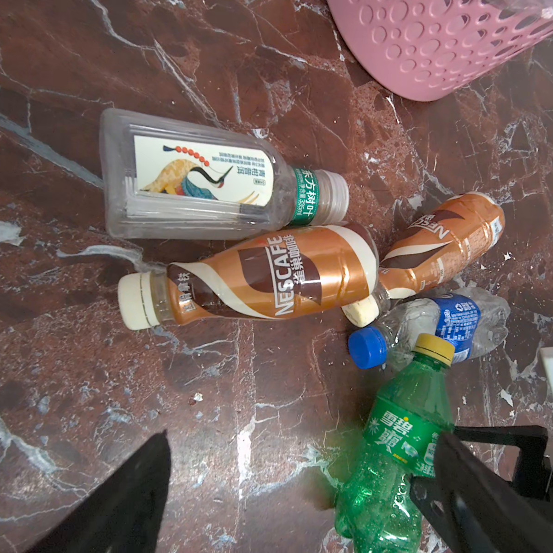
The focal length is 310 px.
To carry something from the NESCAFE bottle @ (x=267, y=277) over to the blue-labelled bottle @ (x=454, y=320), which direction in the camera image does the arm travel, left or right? right
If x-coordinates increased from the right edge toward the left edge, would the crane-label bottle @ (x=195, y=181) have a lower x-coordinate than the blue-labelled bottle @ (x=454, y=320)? no
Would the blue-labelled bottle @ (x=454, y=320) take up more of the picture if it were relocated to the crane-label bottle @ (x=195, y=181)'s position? yes
